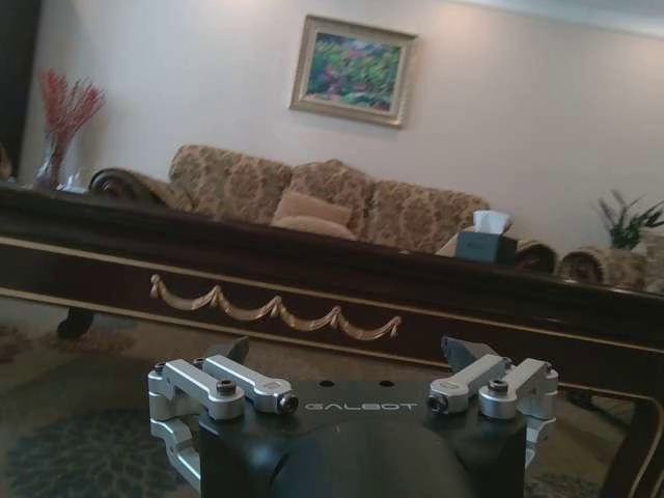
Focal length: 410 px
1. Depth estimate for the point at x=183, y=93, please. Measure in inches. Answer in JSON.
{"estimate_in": 111.5}
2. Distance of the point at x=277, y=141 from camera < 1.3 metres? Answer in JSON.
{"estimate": false}
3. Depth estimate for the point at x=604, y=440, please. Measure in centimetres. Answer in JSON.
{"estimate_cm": 132.4}
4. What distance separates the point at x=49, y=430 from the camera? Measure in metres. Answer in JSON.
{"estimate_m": 0.867}
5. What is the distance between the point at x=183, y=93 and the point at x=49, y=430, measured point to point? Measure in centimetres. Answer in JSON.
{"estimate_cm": 250.2}
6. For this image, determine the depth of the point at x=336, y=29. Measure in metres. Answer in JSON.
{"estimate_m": 2.820}
